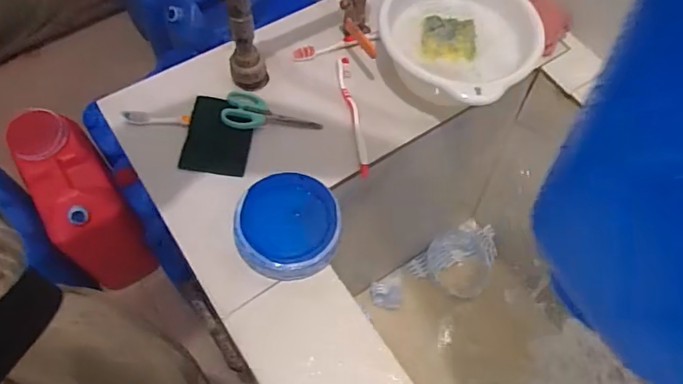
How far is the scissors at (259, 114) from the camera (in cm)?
66.3
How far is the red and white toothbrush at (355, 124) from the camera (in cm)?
66.9
